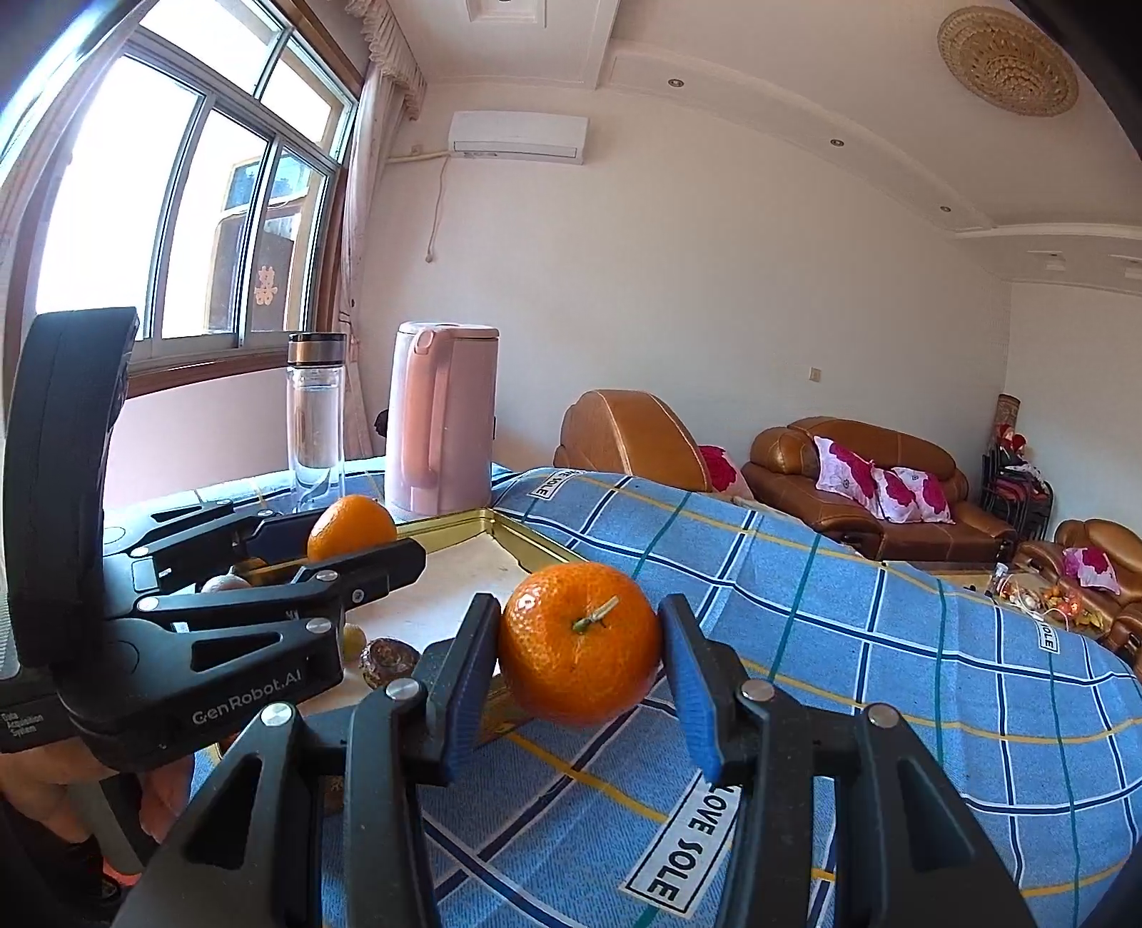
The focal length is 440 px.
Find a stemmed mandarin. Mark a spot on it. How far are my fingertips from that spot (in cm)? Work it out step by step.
Where the fingertips would meet: at (579, 612), depth ≈ 12.9 cm
Stemmed mandarin: at (579, 643), depth ≈ 9.7 cm
Forward = object depth − fingertip depth = 9.7 − 12.9 = -3.2 cm
Right of the fingertips ≈ 0.0 cm
Down from the fingertips ≈ -0.1 cm
Distance = √(forward² + right² + down²) = √((-3.2)² + 0.0² + (-0.1)²) = 3.2 cm
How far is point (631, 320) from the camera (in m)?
2.403
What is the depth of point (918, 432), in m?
2.675
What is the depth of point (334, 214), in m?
1.683
